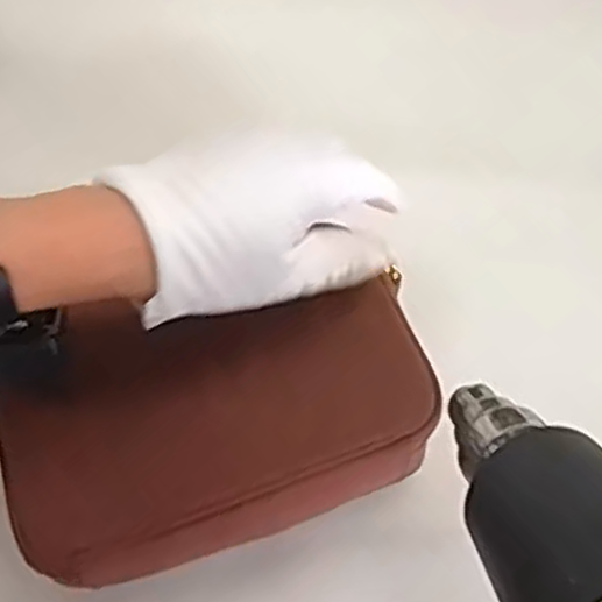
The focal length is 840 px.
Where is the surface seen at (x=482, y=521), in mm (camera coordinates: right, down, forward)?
(57, 69, 281)

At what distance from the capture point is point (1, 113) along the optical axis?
486mm

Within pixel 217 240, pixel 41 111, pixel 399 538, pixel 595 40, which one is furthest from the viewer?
pixel 595 40

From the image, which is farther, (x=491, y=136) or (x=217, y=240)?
(x=491, y=136)

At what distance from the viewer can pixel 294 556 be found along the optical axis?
1.338 ft

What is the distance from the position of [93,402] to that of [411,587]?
16.9 centimetres

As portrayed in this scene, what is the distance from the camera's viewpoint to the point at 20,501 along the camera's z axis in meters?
0.351

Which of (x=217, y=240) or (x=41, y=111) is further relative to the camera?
(x=41, y=111)

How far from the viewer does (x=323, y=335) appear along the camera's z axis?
37.2cm

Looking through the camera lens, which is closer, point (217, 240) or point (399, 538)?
point (217, 240)

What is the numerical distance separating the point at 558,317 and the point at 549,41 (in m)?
0.197

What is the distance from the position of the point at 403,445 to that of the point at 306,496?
0.154ft

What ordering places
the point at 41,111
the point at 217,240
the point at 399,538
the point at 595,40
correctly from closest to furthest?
the point at 217,240 < the point at 399,538 < the point at 41,111 < the point at 595,40

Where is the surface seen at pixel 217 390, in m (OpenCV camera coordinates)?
(-0.037, 0.038, 0.368)

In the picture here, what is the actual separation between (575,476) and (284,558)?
0.175 meters

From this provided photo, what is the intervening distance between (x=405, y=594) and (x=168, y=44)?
1.127 ft

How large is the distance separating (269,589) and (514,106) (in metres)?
0.321

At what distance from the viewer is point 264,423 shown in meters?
0.360

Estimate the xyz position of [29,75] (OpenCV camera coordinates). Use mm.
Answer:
(-168, -140, 499)

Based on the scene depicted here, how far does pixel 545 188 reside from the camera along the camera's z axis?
503mm

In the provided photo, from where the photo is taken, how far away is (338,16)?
0.539 metres

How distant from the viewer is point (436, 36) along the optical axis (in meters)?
0.542
